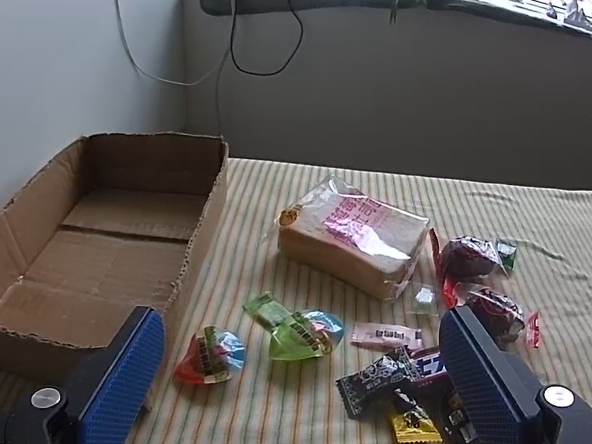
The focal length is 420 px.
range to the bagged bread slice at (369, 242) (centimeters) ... 32.5
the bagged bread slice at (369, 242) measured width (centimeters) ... 7.3
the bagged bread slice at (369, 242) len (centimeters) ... 11.1
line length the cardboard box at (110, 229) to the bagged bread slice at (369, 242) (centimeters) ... 23.4
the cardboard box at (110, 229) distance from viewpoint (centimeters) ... 36.4
